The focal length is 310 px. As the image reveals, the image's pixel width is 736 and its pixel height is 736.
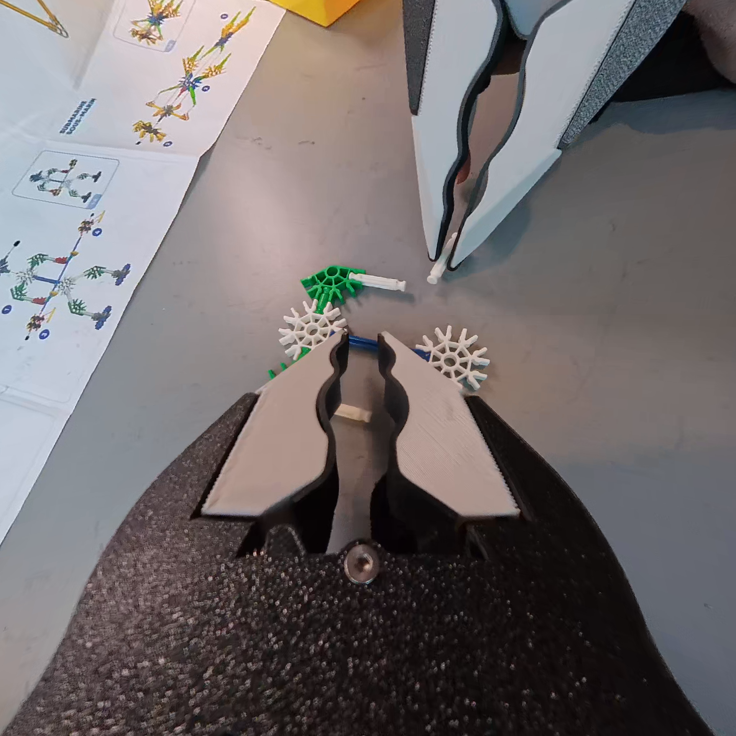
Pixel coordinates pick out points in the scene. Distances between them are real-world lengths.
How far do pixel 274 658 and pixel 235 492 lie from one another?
3.3 cm

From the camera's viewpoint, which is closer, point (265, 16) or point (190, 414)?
point (190, 414)

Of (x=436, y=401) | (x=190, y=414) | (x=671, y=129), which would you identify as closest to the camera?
(x=436, y=401)

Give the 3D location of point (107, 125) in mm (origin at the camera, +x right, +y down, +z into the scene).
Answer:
(-206, -192, 244)

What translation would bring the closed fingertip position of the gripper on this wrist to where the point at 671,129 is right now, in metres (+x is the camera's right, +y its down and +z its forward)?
(0.189, -0.135, 0.040)

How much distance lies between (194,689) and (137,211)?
26.9 cm

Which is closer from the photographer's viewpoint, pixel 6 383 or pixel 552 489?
pixel 552 489

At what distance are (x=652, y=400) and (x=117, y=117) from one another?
0.411m

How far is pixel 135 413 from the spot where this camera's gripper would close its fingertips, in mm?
137

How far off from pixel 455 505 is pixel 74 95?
1.359ft

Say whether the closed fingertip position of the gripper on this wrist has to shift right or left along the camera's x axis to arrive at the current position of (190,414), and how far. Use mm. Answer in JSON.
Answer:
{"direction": "left", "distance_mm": 97}

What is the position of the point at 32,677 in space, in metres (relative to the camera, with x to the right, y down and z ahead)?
(-0.150, 0.138, 0.138)

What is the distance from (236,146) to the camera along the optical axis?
0.226 meters

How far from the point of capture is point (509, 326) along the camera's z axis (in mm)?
166

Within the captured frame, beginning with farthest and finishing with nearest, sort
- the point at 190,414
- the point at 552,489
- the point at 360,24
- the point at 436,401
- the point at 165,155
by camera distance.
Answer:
the point at 360,24, the point at 165,155, the point at 190,414, the point at 436,401, the point at 552,489

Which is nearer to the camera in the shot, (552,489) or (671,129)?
(552,489)

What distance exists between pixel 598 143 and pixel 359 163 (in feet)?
0.501

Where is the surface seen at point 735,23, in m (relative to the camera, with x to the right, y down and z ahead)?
(0.199, -0.186, 0.167)

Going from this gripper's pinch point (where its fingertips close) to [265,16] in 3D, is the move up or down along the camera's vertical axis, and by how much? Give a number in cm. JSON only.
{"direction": "up", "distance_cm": 29.0}

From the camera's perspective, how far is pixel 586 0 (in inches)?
3.94

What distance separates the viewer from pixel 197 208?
0.212m

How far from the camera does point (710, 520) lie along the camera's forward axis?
0.132 m

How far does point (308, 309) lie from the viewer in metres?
0.174

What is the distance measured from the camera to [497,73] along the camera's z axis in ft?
0.538

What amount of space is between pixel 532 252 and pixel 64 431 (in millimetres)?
283

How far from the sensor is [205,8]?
0.275 metres

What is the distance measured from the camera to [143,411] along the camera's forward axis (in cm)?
17.1
